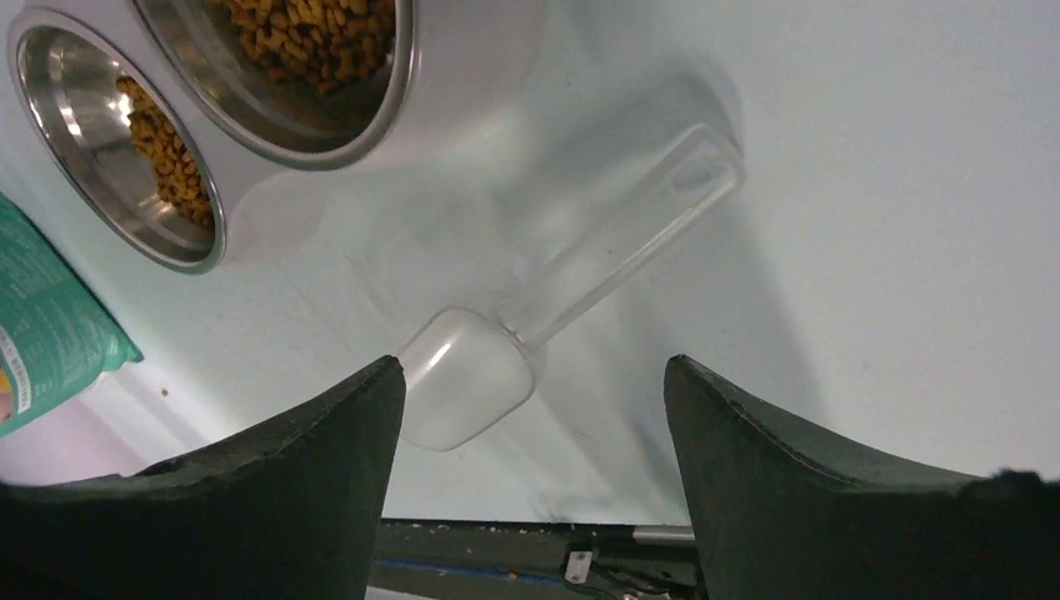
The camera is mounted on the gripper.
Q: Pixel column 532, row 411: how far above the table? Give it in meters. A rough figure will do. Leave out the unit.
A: 0.00
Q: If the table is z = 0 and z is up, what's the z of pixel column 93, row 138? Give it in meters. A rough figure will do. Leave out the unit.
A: 0.04
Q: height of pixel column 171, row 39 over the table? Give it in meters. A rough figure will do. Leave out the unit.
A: 0.05
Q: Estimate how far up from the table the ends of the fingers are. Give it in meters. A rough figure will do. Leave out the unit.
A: 0.10
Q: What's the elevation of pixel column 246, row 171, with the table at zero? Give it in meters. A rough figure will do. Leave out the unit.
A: 0.05
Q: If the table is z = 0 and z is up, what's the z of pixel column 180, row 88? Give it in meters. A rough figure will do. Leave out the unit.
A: 0.05
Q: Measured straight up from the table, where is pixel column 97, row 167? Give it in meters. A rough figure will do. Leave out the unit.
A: 0.04
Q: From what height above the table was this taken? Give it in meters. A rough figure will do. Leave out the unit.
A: 0.20
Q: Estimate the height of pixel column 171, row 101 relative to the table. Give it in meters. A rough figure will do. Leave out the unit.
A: 0.05
